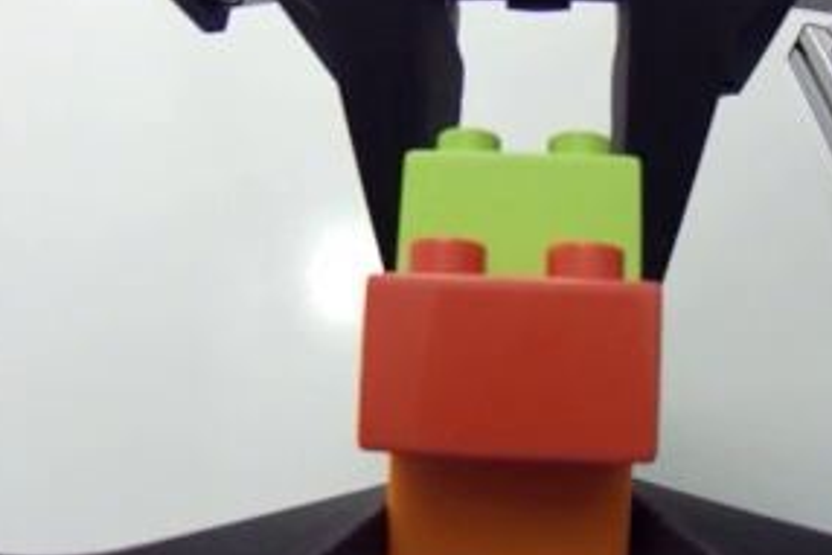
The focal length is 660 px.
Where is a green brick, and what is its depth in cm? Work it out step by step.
Pixel: (516, 201)
Edges: (404, 199), (639, 206)
Apparent size = sqrt((639 - 404)^2 + (206 - 199)^2) = 235 px
True size: about 3.1 cm
Distance = focal length * true size / apparent size = 660 * 3.1 / 235 = 8.7 cm
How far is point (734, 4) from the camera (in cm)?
9.8
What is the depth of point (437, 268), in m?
0.07
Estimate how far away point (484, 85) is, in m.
0.42
